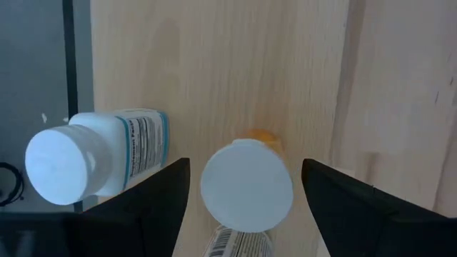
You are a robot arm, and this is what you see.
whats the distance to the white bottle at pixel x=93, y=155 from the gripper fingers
7.2cm.
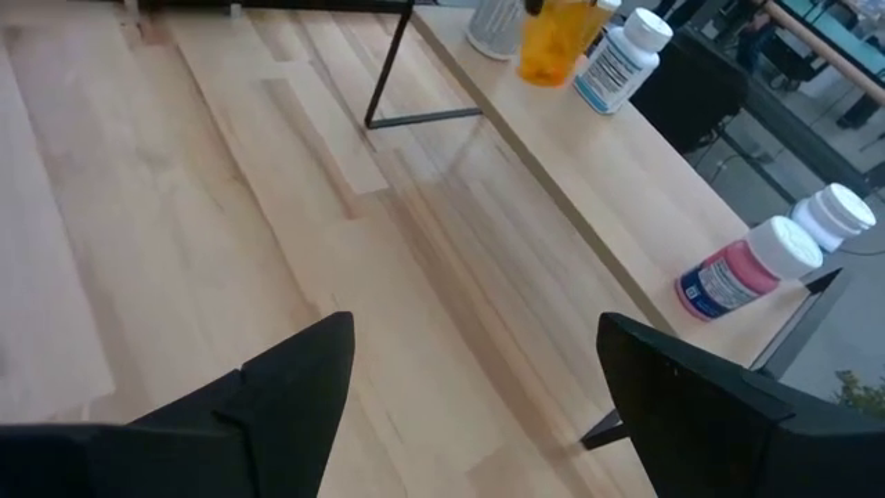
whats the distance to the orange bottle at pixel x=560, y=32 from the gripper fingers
29.5cm.
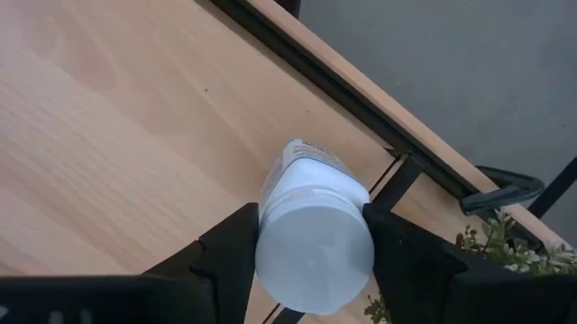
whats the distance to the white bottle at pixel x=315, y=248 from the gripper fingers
2.2cm.
